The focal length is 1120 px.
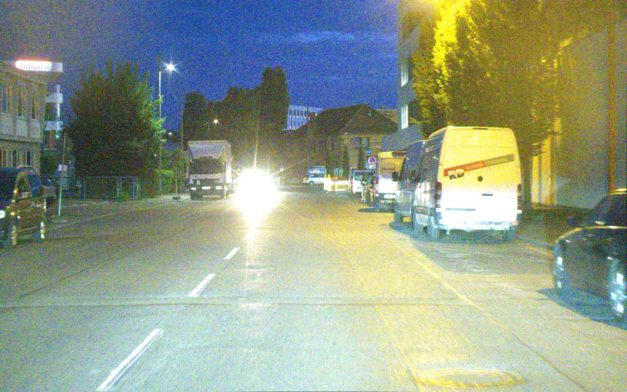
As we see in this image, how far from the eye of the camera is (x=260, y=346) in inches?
383

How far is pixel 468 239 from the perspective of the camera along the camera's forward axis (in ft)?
85.2

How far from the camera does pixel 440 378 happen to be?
27.3ft

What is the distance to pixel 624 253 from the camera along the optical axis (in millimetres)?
11076

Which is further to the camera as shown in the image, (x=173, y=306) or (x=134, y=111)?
(x=134, y=111)

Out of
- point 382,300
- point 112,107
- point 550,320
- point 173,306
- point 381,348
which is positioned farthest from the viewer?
point 112,107

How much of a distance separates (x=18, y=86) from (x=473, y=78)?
27866 millimetres

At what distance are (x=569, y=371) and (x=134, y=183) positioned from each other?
6503cm

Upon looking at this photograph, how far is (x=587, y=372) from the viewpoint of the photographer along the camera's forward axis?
868cm

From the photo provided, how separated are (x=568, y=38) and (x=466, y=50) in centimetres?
428

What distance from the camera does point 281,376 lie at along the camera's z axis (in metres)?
8.21

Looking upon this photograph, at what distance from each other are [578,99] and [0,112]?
28.1 m

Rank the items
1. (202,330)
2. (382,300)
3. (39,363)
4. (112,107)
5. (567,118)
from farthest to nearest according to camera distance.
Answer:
(112,107) → (567,118) → (382,300) → (202,330) → (39,363)

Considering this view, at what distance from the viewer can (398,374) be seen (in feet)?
27.4

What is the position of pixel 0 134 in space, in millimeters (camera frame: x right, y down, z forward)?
(-14845, -2748, 53336)

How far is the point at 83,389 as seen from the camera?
7682mm

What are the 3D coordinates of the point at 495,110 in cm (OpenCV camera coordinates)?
(637, -279, 3877)

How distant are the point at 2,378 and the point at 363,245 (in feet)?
51.4

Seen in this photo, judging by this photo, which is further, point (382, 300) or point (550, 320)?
point (382, 300)

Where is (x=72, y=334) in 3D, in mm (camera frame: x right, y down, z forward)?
(-2232, 1326, 10470)

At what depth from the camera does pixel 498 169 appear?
24.6 metres

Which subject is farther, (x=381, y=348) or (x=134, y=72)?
(x=134, y=72)

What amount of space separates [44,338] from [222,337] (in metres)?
1.63
